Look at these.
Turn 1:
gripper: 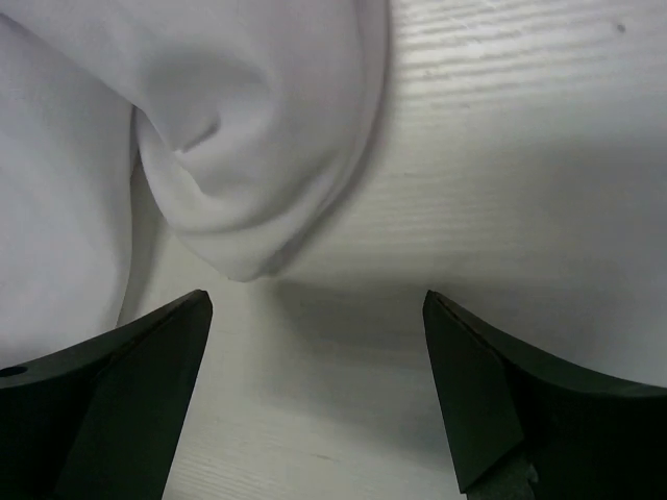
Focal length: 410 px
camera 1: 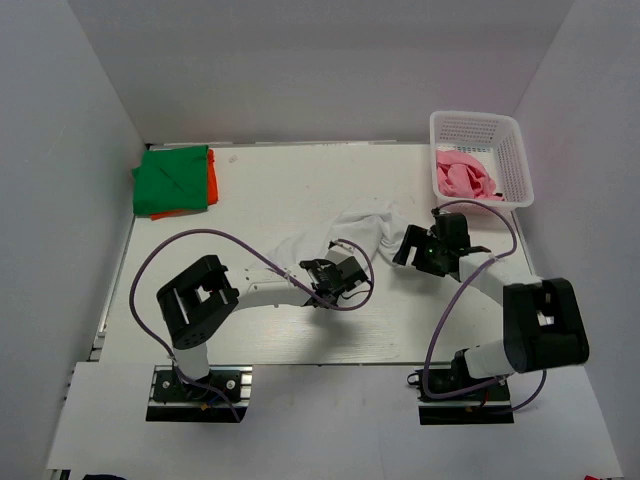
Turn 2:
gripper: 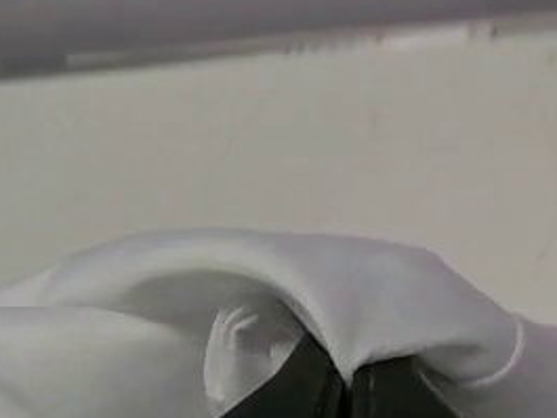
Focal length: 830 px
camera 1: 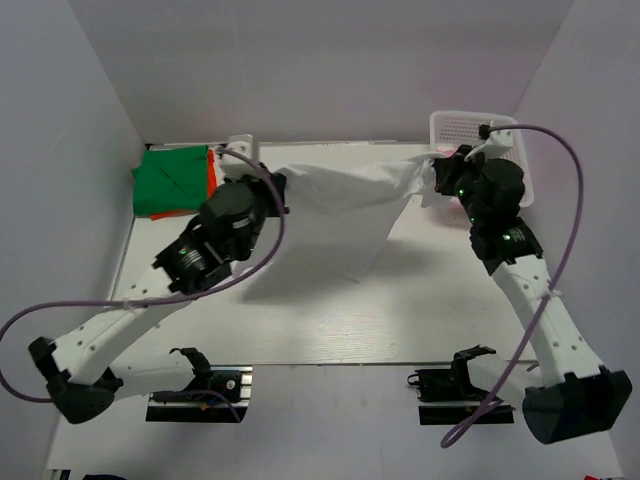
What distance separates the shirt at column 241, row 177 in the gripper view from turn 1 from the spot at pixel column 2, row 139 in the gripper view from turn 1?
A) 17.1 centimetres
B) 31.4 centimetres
A
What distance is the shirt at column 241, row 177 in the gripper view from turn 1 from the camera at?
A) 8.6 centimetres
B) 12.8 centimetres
B
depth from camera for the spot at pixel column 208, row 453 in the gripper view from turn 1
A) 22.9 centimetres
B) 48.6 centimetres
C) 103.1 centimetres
A
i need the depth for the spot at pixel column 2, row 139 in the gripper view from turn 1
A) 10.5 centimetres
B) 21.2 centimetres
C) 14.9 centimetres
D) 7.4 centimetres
B
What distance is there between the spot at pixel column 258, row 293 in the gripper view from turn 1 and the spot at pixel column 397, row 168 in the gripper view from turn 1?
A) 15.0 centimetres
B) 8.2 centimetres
B
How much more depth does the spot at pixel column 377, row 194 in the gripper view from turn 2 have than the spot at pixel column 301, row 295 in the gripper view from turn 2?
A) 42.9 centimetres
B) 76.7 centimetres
A
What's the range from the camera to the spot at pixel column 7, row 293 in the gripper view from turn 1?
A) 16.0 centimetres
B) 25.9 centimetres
B
